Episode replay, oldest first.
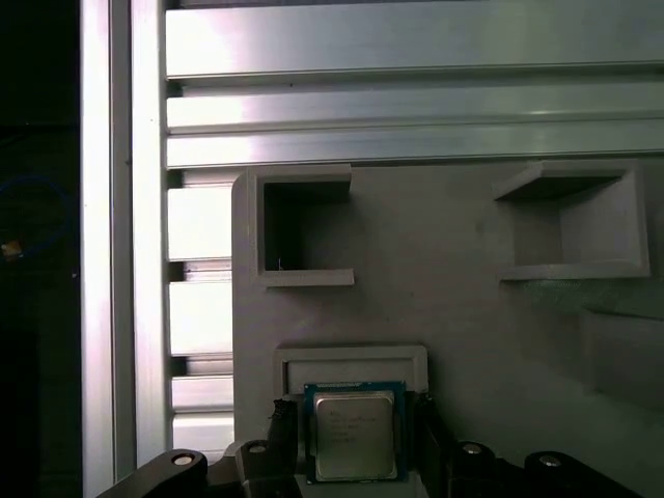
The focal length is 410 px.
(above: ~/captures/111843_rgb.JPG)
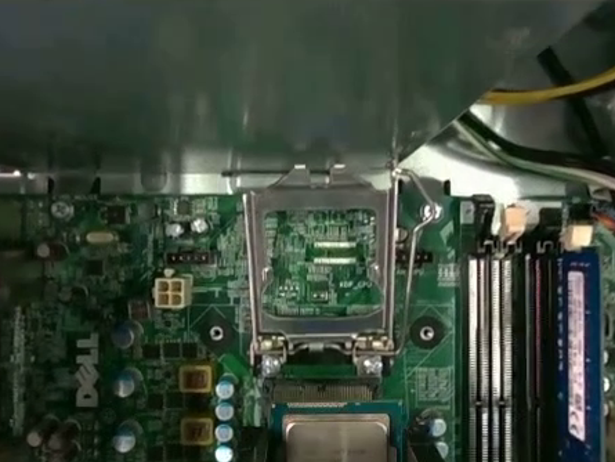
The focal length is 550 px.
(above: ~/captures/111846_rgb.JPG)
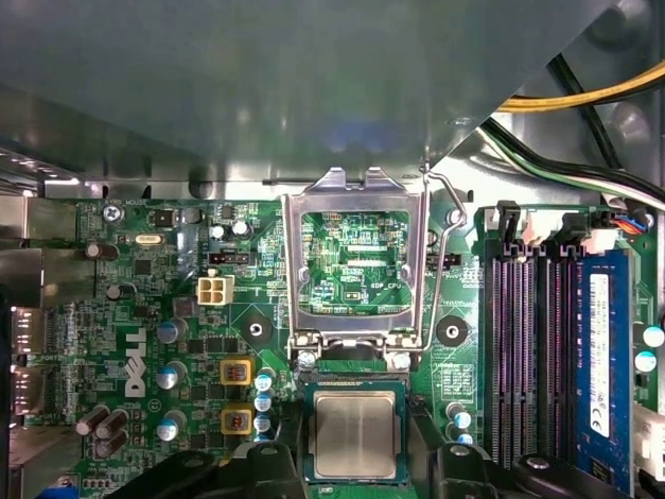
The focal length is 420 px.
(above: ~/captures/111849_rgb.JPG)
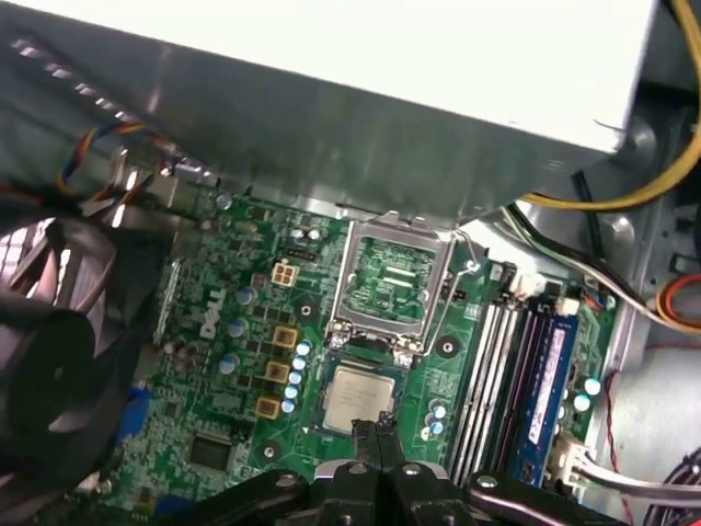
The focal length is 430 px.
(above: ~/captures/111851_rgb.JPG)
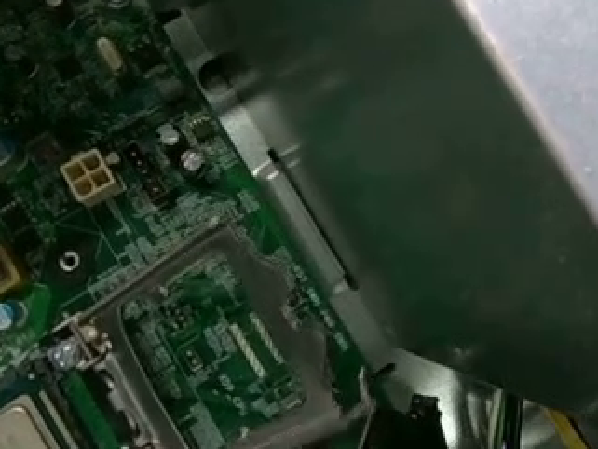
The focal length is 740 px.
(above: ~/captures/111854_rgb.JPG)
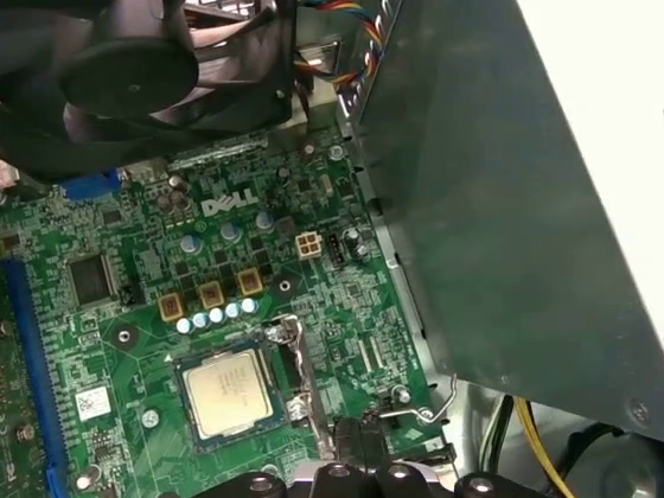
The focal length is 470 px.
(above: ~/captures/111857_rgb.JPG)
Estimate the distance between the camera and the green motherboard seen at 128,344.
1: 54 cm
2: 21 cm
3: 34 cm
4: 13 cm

2

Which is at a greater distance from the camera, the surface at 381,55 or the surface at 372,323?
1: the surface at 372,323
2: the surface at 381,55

1

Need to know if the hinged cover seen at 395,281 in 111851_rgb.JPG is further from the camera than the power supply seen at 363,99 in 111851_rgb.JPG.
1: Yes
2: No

1

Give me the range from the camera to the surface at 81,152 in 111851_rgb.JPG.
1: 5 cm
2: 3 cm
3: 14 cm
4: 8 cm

3

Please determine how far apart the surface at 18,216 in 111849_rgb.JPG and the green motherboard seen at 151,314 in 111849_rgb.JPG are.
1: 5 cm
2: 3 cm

1

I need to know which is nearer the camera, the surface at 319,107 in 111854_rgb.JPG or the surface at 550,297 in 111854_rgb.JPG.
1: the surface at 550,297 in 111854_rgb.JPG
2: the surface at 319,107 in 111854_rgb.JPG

1

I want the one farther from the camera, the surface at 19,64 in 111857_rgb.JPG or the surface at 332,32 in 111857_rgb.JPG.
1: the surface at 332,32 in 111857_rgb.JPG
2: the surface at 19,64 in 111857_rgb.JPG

1

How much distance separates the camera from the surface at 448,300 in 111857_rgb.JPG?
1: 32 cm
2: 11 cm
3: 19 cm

3

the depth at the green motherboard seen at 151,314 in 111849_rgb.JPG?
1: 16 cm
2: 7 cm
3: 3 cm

1

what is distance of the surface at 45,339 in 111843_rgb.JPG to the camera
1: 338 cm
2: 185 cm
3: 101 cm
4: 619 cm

3

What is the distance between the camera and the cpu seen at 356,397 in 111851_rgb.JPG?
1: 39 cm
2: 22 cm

2

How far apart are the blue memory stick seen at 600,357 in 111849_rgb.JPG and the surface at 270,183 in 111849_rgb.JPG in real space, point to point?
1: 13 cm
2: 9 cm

1

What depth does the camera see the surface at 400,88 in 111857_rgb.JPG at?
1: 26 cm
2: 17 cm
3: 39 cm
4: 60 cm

2

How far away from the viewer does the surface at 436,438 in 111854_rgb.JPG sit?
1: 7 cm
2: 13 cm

2

